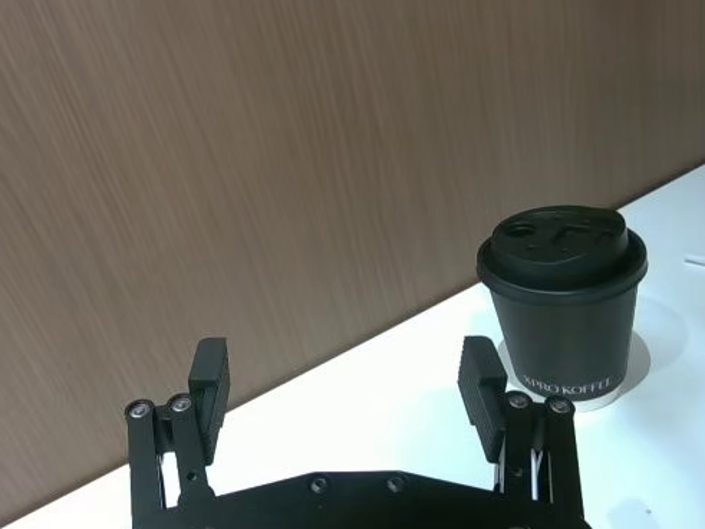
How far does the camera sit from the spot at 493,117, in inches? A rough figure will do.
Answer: approx. 18 inches
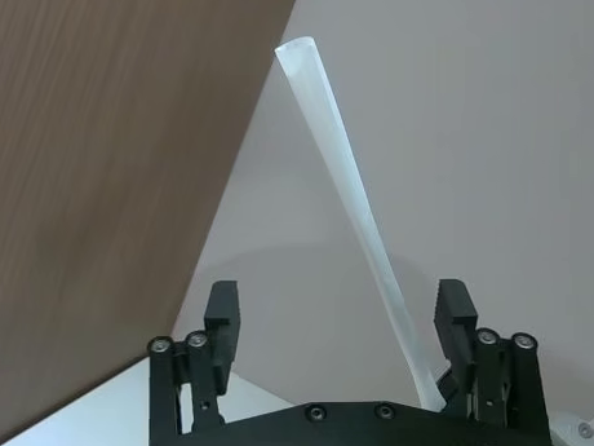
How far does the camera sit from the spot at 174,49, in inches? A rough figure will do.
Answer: approx. 18 inches
